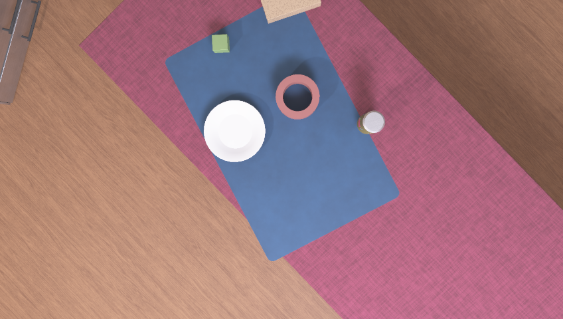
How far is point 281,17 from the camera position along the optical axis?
4.396 ft

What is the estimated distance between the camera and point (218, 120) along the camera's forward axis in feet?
4.475

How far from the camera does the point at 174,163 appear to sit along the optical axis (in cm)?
200.4

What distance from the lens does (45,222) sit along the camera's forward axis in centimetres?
202.8

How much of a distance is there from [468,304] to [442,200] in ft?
0.930

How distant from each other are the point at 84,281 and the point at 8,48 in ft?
3.037

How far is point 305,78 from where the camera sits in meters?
1.313

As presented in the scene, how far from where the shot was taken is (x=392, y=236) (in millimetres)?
1364

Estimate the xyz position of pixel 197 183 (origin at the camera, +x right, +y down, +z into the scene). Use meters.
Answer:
(-0.327, 0.092, 2.003)

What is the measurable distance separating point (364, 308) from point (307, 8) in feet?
2.641

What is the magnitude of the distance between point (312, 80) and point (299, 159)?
21.1 cm

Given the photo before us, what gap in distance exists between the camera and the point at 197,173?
78.83 inches

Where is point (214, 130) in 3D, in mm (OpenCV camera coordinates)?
(-179, -77, 1363)

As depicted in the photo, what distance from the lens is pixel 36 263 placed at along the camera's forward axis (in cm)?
203.4
